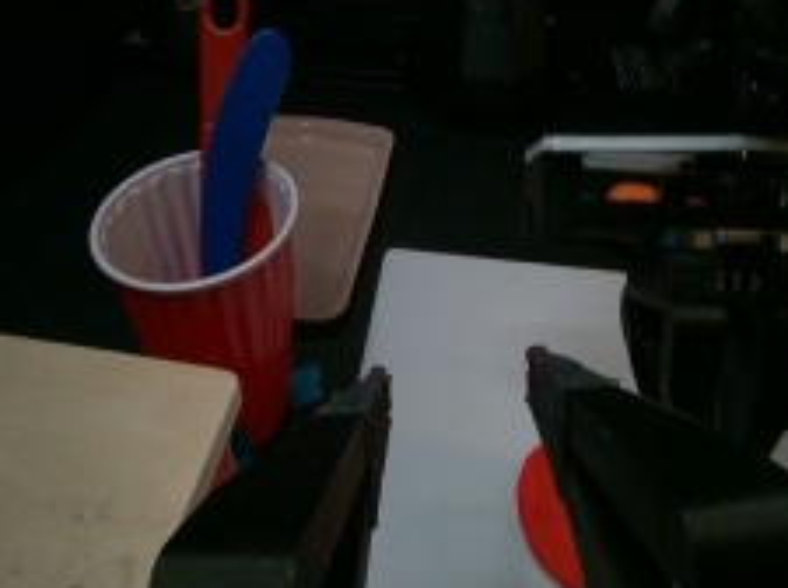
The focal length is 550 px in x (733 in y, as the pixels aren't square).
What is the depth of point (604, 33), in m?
0.674
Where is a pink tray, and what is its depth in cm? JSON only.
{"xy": [337, 166], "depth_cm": 49.4}
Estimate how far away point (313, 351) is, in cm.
36.3
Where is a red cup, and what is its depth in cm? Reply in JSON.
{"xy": [145, 236], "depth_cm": 28.7}
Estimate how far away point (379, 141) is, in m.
0.510
